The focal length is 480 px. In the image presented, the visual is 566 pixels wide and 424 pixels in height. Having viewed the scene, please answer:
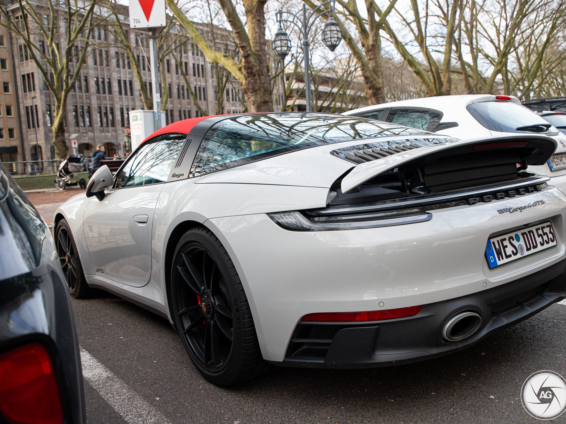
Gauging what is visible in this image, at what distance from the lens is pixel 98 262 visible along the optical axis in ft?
11.8

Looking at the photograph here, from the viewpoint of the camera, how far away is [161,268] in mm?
2745

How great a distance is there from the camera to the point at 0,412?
98 cm

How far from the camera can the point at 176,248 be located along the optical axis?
256 centimetres

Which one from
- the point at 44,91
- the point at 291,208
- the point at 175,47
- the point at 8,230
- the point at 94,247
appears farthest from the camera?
the point at 44,91

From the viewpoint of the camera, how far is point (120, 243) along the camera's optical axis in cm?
323

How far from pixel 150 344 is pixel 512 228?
2.20 meters

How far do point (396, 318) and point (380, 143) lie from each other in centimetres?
108

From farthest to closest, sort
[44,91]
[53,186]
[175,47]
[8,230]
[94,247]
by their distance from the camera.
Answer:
[44,91] > [175,47] > [53,186] > [94,247] > [8,230]

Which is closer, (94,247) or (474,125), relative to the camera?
(94,247)

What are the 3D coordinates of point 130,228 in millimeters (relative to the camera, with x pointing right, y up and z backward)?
(-960, -103, -3092)

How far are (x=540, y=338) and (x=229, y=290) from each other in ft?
5.97

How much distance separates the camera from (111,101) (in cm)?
5910

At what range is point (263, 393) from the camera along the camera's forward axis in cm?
233

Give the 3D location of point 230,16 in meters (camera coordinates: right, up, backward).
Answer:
(-1.32, 4.93, -12.22)

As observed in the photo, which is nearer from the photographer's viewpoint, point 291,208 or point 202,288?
point 291,208

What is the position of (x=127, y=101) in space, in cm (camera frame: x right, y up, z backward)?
(-1909, 1362, -6043)

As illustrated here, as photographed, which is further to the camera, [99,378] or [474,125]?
[474,125]

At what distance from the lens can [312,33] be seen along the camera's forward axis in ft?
108

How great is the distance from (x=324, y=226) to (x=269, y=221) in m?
0.26

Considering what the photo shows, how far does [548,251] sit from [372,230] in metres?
1.04

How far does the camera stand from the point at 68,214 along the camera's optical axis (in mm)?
4005

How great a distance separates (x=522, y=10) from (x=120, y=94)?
47.6 m
